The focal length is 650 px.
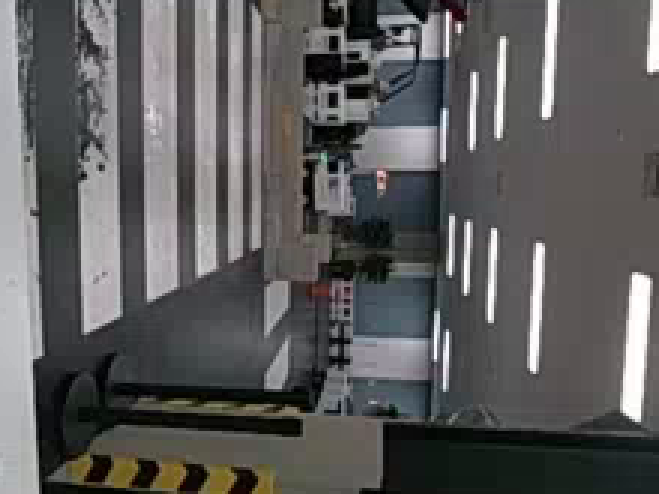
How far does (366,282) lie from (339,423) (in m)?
9.96

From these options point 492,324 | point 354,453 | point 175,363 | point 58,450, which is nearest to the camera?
point 58,450

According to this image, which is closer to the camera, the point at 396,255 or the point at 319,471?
the point at 319,471

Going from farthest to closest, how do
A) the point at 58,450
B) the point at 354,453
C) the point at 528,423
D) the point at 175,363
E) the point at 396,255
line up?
the point at 396,255 → the point at 528,423 → the point at 175,363 → the point at 354,453 → the point at 58,450

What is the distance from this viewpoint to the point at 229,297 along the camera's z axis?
514.4 centimetres

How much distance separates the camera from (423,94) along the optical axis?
498.08 inches

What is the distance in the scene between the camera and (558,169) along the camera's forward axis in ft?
19.86

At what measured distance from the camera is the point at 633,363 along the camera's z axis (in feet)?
13.60

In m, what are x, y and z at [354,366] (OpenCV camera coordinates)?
(0.462, 2.388, 13.070)

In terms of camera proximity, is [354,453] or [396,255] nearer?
[354,453]

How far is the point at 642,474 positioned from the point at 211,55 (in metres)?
3.74

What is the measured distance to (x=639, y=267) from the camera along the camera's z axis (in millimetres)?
4176

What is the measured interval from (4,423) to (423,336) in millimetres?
12518

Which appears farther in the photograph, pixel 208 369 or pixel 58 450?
pixel 208 369

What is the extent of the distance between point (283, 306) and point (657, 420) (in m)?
5.18

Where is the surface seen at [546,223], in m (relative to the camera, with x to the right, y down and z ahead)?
(1.962, -0.213, 6.359)

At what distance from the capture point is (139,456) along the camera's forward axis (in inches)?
97.55

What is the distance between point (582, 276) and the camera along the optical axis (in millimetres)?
5237

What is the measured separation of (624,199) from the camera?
4483 mm

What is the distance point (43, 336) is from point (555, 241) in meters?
4.87

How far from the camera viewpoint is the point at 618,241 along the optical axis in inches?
178.22

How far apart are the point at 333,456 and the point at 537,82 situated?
533.5 cm

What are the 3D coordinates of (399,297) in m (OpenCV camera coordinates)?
(1.304, 0.995, 12.893)
